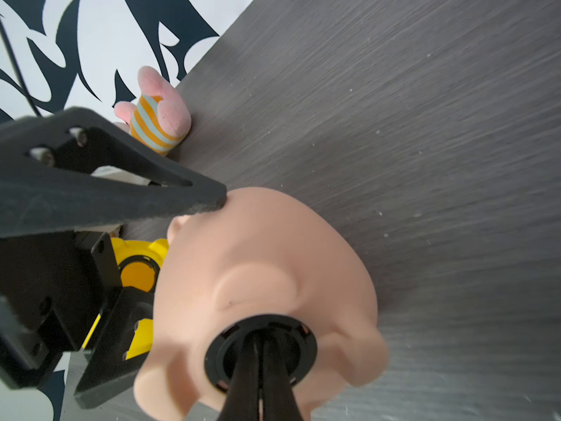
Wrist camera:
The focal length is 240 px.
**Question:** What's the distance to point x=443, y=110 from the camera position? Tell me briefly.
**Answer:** Approximately 155 millimetres.

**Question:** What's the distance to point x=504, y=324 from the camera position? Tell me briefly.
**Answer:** Approximately 118 millimetres.

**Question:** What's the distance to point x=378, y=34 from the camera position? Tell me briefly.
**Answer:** Approximately 197 millimetres.

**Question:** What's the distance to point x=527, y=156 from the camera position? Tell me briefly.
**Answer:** Approximately 127 millimetres.

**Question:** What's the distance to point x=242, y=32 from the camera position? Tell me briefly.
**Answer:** Approximately 330 millimetres.

